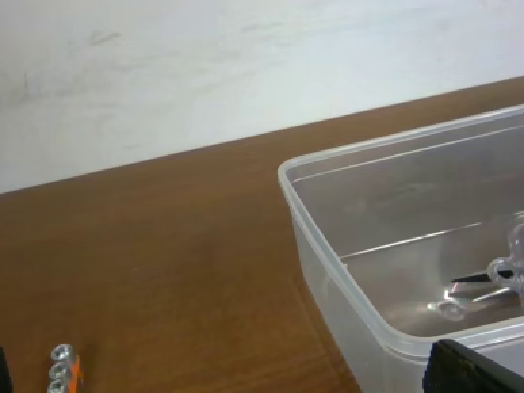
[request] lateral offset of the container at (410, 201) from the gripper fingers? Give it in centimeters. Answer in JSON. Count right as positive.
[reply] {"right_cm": 15.4}
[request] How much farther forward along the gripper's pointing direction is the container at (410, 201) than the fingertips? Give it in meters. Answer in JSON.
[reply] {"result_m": 0.251}
